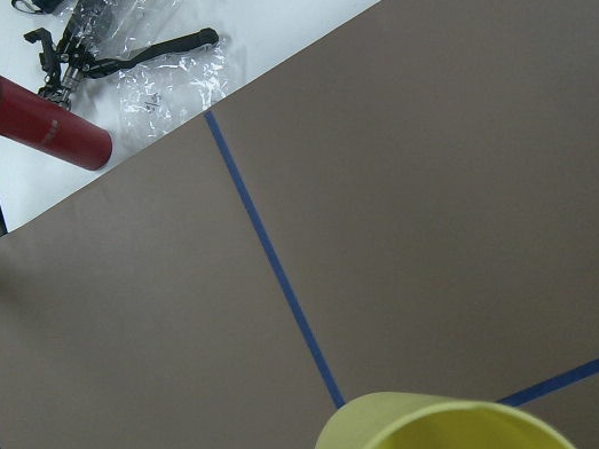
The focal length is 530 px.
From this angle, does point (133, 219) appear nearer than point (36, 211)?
Yes

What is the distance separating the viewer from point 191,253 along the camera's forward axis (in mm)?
574

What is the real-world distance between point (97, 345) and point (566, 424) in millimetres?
472

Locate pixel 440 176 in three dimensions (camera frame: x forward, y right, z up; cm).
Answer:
(50.5, 13.2, 4.4)

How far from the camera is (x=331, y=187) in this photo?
53.7cm

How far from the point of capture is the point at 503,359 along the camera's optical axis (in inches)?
18.20

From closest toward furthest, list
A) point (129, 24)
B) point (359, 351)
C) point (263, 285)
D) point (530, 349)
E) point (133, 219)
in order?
point (530, 349), point (359, 351), point (263, 285), point (133, 219), point (129, 24)

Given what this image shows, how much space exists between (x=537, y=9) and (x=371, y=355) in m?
0.356

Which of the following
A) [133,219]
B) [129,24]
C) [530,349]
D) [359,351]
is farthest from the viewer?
[129,24]

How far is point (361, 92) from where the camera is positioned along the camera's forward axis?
0.543 metres

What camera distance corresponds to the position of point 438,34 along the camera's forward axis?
0.528m

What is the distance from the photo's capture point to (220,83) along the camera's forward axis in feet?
2.348

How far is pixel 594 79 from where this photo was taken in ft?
1.563

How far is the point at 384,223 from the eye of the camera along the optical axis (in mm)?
514

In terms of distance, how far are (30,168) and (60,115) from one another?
0.527 ft

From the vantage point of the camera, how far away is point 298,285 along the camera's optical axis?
0.531 metres

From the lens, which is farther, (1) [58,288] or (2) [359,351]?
(1) [58,288]

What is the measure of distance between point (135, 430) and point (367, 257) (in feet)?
1.012

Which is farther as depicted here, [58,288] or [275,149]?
[58,288]

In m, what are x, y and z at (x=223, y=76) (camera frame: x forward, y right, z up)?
(0.716, -0.102, 0.199)

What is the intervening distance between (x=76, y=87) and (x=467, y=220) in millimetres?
591

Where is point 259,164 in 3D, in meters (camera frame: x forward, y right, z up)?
(0.566, -0.043, 0.064)

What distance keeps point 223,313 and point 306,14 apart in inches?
15.80
